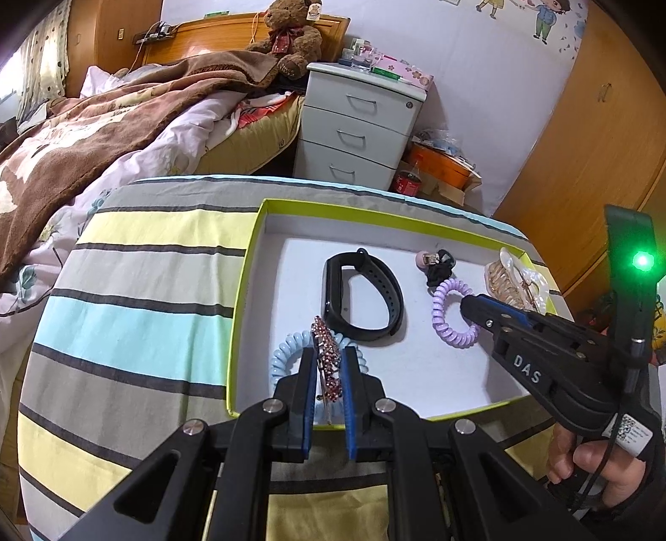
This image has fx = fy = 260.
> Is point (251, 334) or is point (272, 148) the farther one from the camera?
point (272, 148)
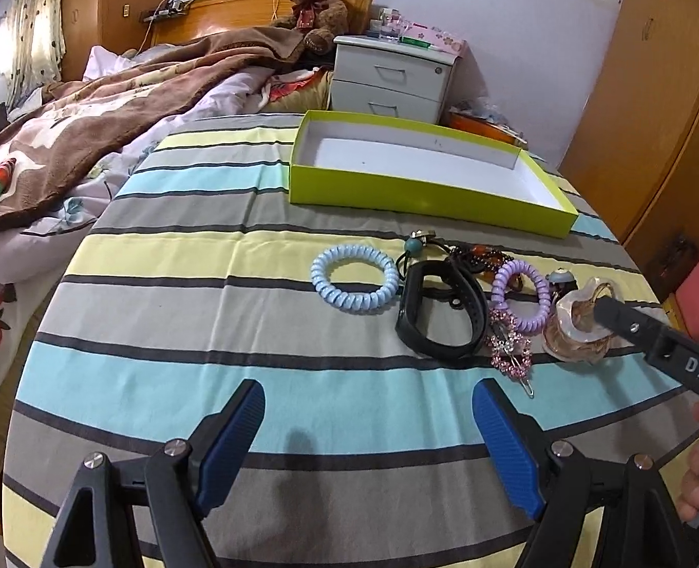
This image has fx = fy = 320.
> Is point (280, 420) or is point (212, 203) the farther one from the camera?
point (212, 203)
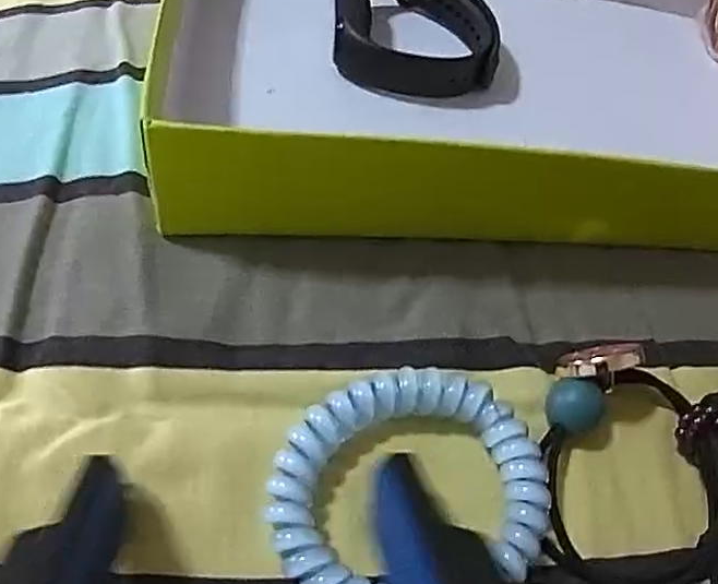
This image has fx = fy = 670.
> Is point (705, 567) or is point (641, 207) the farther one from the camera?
point (641, 207)
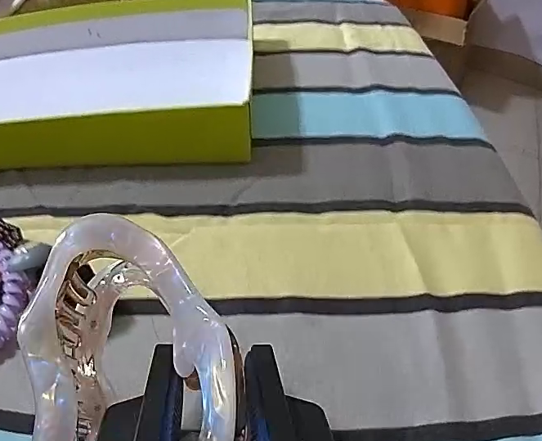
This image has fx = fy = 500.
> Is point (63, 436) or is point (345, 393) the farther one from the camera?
point (345, 393)
